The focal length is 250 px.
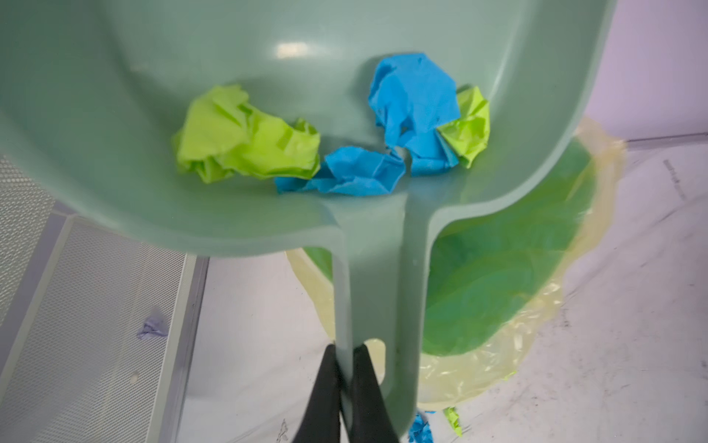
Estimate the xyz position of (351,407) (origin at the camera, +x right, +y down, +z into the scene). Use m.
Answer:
(0.001, 0.053, 0.075)

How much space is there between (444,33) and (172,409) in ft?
1.97

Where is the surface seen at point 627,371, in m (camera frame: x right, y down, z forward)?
(0.379, 0.193, 0.337)

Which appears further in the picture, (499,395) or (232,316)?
(232,316)

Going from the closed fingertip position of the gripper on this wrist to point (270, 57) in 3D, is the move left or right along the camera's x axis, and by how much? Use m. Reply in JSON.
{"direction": "left", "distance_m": 0.022}

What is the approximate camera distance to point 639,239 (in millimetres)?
386

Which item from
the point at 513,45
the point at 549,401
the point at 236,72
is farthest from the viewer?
the point at 549,401

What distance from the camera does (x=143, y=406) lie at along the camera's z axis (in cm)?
30.4

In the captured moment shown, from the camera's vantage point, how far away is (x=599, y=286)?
375mm

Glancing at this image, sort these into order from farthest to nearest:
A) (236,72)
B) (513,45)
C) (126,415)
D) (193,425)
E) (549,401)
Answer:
(193,425) > (549,401) > (126,415) > (513,45) > (236,72)

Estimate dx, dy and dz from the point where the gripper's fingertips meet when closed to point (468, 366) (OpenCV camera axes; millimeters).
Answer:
(75, 34, 59)

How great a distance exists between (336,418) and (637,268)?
0.54m

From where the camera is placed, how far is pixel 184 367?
446mm

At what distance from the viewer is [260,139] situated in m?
0.08

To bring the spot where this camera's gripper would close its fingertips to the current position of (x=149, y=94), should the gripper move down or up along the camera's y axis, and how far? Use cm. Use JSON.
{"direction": "up", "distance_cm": 8.2}

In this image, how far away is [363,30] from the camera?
83 mm

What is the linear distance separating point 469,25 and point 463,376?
17.1 centimetres

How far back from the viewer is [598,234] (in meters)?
0.17

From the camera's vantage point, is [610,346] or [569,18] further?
[610,346]

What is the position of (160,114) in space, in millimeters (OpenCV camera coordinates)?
(-52, -27, 69)

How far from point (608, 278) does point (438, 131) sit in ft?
1.53

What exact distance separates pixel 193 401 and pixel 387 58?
1.818 feet

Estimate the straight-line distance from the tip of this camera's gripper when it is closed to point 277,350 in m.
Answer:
0.39

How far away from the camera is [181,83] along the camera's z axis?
0.07 metres

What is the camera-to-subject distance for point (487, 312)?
0.17 metres
